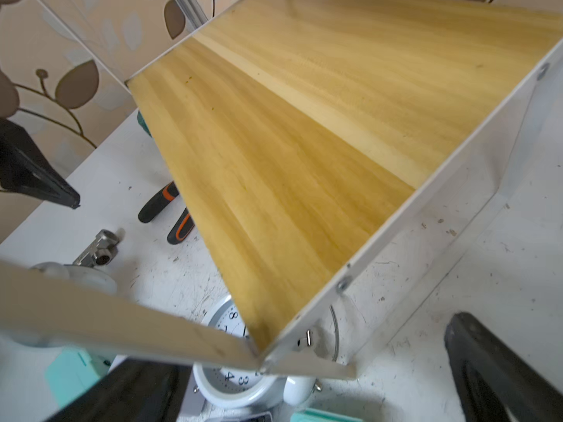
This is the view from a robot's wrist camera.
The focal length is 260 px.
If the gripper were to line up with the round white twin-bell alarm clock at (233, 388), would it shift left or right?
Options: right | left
left
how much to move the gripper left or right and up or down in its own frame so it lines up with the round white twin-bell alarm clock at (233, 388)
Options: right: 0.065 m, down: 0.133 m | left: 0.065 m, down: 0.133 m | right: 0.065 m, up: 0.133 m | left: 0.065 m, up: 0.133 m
left: 0.065 m, down: 0.133 m
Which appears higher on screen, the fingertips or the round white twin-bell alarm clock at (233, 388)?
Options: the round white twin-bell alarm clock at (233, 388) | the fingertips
the fingertips
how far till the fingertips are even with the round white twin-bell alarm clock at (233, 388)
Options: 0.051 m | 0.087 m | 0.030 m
0.051 m
